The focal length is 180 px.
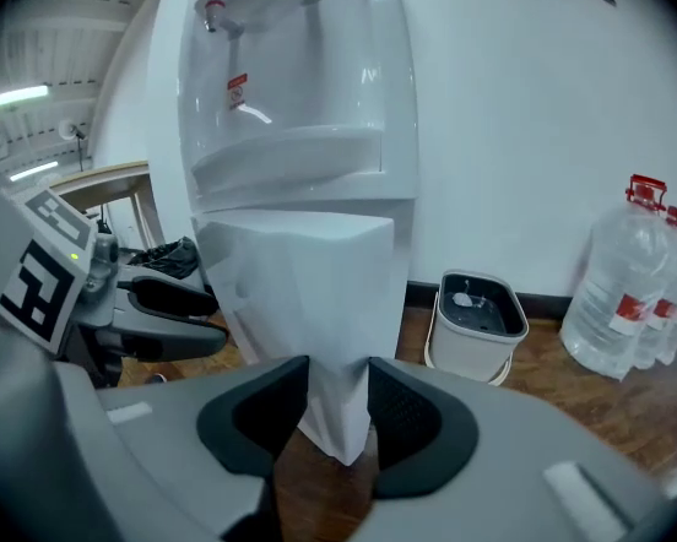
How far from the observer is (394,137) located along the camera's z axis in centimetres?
11.8

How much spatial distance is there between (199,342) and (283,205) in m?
0.139

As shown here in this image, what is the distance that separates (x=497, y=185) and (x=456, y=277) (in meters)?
0.277

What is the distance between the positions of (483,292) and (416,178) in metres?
0.431

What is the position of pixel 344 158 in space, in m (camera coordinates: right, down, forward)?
(0.004, -0.086, 0.129)

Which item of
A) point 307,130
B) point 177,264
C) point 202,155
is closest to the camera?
point 307,130

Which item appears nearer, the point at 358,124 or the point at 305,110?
the point at 358,124

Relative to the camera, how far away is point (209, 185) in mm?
175

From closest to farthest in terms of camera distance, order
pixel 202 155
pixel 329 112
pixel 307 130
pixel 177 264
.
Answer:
1. pixel 307 130
2. pixel 329 112
3. pixel 202 155
4. pixel 177 264

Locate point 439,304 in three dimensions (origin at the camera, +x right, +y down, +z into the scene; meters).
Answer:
(0.188, 0.063, 0.315)

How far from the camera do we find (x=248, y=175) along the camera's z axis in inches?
5.87

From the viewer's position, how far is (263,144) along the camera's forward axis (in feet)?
0.399

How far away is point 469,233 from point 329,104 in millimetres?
491

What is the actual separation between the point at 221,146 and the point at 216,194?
7.2 centimetres

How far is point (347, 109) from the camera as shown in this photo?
5.14 inches

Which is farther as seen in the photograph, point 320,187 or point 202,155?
point 202,155

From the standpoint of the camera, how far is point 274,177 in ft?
0.480

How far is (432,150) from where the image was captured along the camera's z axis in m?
0.395

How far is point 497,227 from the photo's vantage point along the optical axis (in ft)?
1.360

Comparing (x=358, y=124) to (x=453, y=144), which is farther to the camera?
(x=453, y=144)

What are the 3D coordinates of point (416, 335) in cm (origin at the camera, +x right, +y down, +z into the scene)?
(21.7, 18.1, 47.7)

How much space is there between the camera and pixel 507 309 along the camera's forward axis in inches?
12.48

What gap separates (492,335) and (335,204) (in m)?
0.302
